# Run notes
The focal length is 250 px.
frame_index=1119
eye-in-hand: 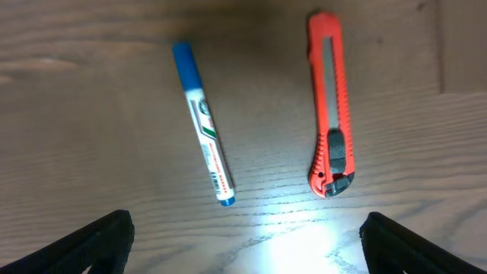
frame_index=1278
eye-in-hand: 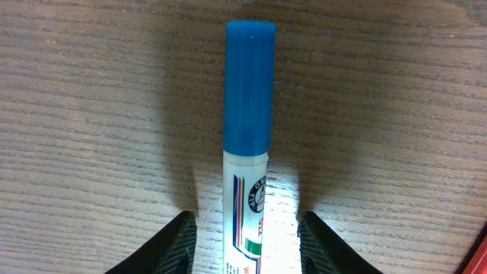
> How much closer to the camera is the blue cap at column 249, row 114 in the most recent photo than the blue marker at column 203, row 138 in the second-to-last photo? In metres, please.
0.126
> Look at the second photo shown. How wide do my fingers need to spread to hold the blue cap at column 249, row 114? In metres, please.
0.014
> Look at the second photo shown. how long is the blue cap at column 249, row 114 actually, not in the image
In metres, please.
0.038
